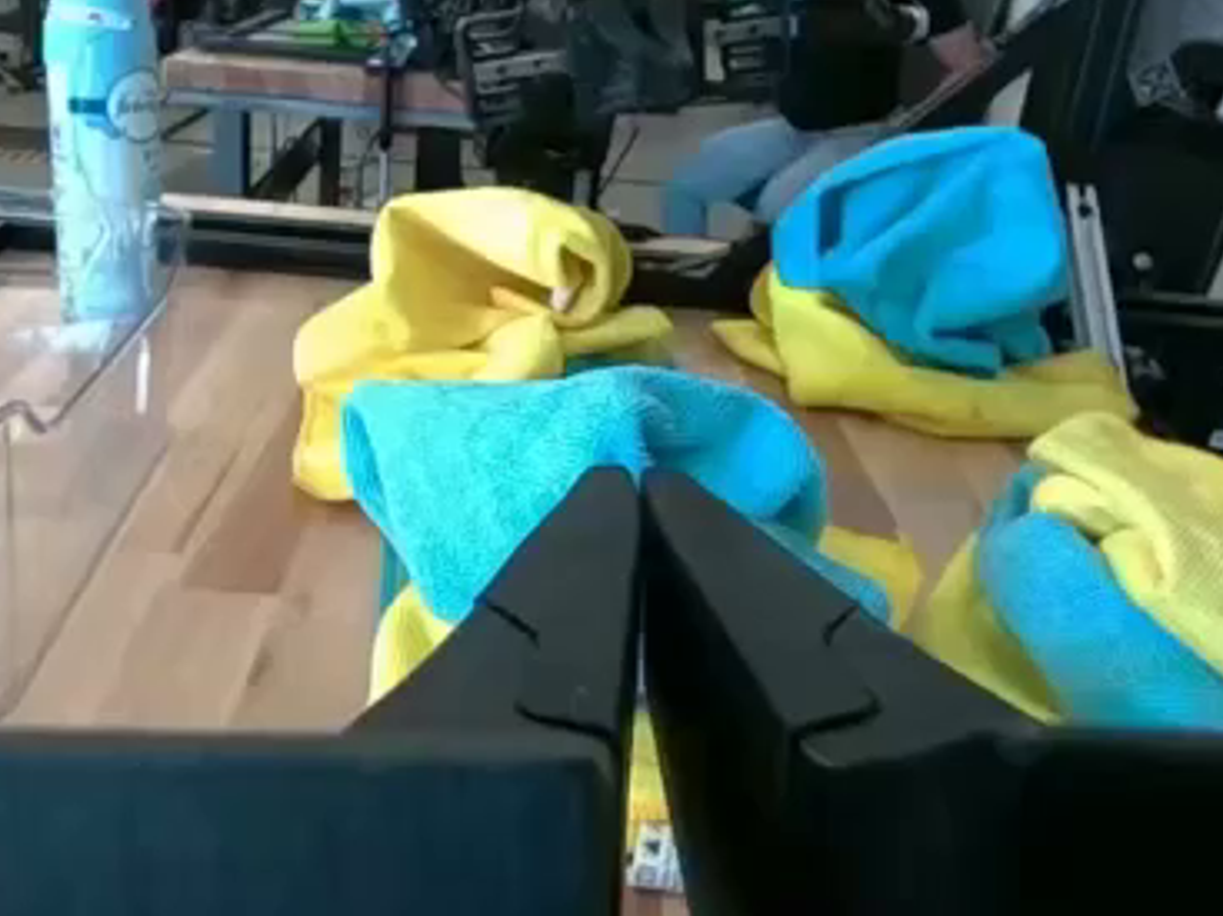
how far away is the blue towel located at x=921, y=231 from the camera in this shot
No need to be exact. 61 cm
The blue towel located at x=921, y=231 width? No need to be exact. 16 cm
